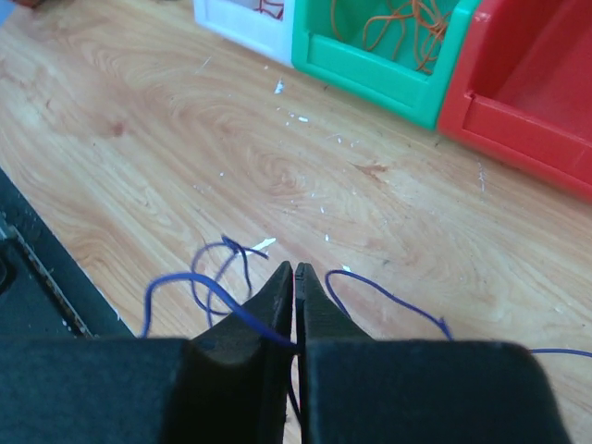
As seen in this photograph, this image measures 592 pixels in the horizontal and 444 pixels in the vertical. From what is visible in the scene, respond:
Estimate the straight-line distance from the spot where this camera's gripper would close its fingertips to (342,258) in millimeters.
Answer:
117

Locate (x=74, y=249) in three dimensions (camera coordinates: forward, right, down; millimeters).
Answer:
(365, -199, 25)

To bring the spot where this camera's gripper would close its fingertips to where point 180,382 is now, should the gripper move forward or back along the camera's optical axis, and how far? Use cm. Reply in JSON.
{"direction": "back", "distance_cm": 11.6}

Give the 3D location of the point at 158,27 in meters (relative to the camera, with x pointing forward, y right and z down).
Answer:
(0.423, -0.145, -0.206)

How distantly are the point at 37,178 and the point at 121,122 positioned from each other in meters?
0.113

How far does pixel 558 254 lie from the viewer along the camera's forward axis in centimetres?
21.3

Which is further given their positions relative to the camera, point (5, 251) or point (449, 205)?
point (5, 251)

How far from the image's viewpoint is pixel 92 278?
345 mm

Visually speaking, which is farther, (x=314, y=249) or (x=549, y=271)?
(x=314, y=249)

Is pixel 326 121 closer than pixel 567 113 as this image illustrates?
No

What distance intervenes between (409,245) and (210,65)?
9.99 inches

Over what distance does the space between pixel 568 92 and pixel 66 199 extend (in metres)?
0.424

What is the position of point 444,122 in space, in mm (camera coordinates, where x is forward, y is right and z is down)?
(226, 86, -58)

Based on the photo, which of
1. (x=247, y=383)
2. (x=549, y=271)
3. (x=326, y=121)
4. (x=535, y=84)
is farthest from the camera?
(x=326, y=121)

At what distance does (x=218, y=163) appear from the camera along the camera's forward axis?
12.99 inches

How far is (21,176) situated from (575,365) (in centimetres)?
50.9

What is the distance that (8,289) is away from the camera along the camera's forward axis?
381 millimetres

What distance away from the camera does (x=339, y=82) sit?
0.268 metres

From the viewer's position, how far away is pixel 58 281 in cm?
36.9

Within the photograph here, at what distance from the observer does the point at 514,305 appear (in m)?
0.214

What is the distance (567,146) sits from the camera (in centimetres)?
18.9

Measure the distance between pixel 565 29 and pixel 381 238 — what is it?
0.594ft

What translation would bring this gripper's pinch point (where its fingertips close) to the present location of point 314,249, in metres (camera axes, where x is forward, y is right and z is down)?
(0.123, 0.013, 0.000)

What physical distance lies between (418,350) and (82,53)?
54.1cm

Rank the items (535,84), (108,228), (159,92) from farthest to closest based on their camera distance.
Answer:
(159,92), (108,228), (535,84)

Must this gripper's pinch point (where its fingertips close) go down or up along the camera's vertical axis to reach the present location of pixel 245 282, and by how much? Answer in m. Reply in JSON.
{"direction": "down", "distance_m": 0.024}

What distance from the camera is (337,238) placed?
0.880ft
